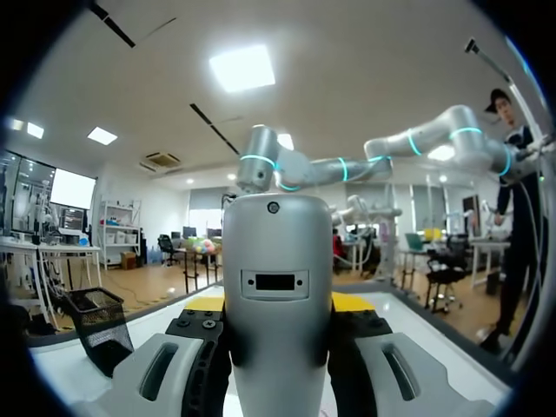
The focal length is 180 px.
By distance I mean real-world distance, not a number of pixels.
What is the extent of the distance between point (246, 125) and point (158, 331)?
297.2 centimetres

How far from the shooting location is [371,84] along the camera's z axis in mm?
1621

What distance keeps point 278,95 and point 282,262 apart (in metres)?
2.491

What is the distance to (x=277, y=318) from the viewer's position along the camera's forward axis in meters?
0.066

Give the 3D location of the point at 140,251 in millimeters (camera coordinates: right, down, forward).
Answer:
(-3756, 964, 3739)

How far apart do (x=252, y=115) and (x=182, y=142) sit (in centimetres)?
157.0

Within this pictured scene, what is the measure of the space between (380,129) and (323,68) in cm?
161.9

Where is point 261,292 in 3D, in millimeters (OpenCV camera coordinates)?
(-8, 31, 68)

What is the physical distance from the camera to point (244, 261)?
7.1 centimetres

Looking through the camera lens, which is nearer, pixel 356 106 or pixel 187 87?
pixel 187 87

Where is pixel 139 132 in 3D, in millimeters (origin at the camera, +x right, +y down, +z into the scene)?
(-2506, -1451, 2257)

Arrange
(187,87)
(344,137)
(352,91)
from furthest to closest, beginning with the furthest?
1. (344,137)
2. (352,91)
3. (187,87)

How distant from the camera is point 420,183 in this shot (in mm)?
3995

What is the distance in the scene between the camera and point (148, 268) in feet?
11.576

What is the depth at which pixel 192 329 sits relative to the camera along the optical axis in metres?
0.061

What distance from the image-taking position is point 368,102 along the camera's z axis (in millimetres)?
1976

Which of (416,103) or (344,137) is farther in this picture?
(344,137)

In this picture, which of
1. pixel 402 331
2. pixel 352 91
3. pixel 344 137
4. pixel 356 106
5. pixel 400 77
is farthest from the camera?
pixel 344 137

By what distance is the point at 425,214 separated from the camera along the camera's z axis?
3.842m

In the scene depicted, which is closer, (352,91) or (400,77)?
(400,77)

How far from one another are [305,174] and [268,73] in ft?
5.697

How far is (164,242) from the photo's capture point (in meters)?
4.193

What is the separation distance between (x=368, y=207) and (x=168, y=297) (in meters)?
2.870
